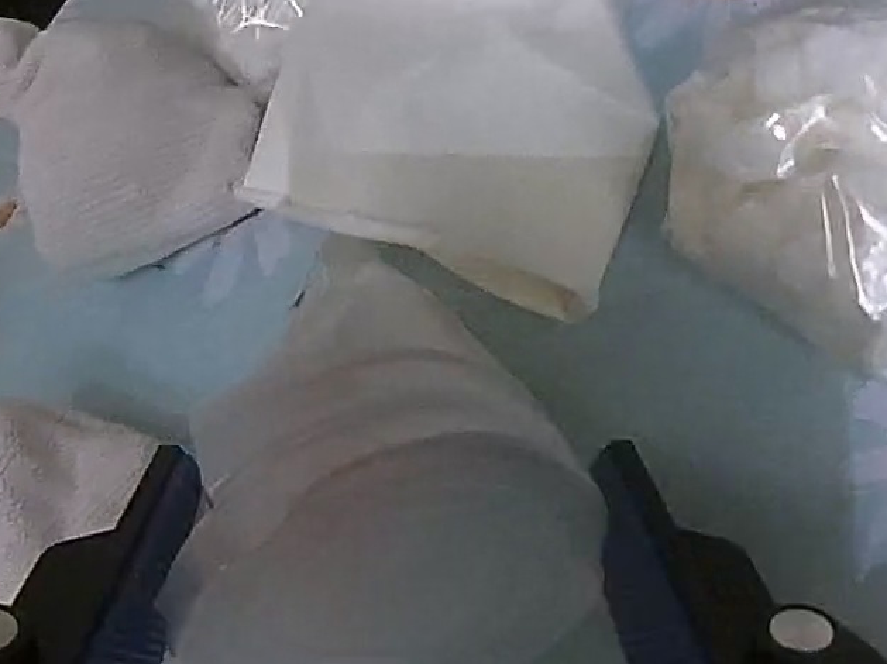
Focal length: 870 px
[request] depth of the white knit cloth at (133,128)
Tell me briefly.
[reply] About 0.210 metres.
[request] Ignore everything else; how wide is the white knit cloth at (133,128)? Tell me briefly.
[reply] 0.058 metres or so.
